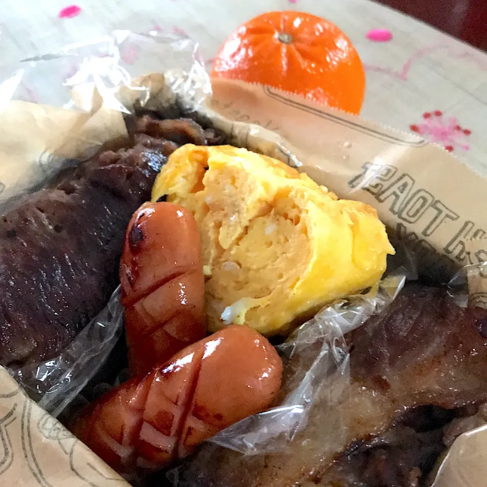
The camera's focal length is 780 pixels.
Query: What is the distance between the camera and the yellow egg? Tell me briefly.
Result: Depth: 22.5 centimeters.
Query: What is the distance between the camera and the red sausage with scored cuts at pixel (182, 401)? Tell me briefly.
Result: Depth: 19.7 centimeters.
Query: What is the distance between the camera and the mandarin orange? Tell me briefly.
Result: Depth: 28.7 centimeters.
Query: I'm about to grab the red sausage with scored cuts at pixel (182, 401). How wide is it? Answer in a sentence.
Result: My estimate is 2.2 centimeters.
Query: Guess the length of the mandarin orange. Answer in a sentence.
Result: That's around 5.3 centimeters.
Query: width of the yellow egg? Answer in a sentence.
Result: My estimate is 5.2 centimeters.
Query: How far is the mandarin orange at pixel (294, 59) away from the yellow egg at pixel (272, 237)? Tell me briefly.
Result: Looks like 9.1 centimeters.
